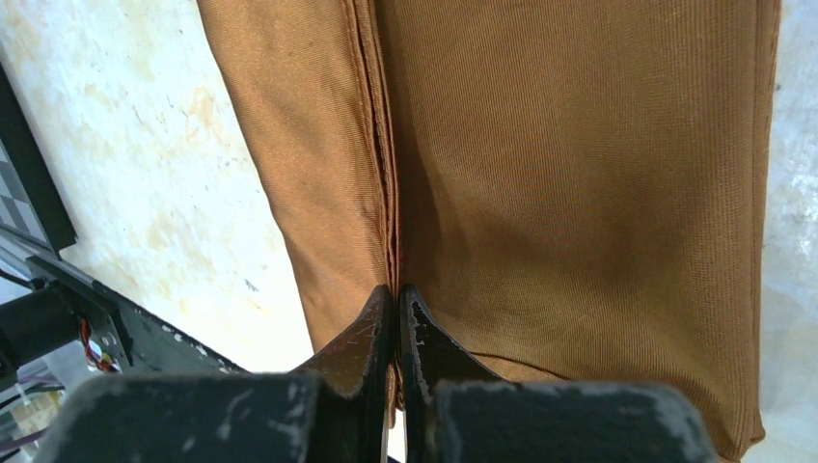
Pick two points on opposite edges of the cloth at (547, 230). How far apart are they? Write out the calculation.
Real size ≈ 16.5 cm
Edge pixels: (282, 230), (762, 230)
Apparent size = 762 − 282 = 480 px
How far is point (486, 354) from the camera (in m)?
0.15
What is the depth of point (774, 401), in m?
0.11
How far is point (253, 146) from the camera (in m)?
0.18
